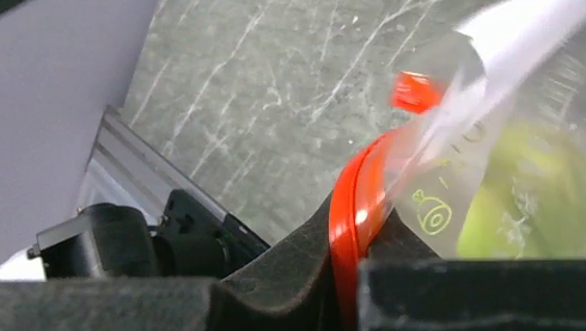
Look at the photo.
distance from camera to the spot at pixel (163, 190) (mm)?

The spot at pixel (163, 190) sits about 597 mm away.

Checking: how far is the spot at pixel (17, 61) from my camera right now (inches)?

23.9 in, roughly.

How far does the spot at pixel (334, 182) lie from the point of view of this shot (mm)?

427 mm.

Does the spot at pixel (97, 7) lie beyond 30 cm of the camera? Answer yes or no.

Yes

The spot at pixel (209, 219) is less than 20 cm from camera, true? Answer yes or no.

No

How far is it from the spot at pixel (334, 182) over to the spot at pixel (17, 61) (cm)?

39.5 cm

